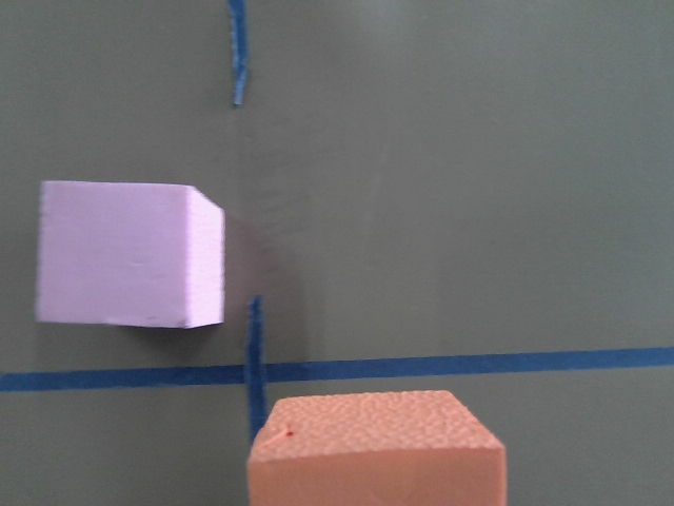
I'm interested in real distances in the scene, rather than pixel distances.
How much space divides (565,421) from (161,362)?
214mm

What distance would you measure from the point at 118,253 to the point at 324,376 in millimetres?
120

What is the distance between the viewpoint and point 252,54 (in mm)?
275

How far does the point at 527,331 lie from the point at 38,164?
0.28 metres

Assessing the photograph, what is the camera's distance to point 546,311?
0.863ft

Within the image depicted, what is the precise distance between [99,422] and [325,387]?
11.9cm

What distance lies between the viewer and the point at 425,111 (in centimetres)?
27.3

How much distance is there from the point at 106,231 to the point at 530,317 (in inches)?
8.38

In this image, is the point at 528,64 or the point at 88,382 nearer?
the point at 88,382

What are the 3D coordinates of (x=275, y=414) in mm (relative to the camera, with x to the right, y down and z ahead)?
(-17, 43, 131)

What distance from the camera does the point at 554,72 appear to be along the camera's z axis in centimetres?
27.7

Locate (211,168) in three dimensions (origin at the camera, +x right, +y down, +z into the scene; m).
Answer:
(-0.069, -0.048, 0.268)

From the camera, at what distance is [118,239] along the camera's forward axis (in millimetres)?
204

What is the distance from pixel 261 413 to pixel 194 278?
0.292 feet

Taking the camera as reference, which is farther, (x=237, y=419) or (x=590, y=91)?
(x=590, y=91)

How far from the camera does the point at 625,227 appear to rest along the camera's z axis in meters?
0.27

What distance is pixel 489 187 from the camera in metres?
0.27

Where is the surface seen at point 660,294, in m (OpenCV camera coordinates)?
(0.176, 0.021, 0.265)

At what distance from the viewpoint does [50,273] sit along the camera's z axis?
7.97 inches

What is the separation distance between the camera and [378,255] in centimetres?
26.5
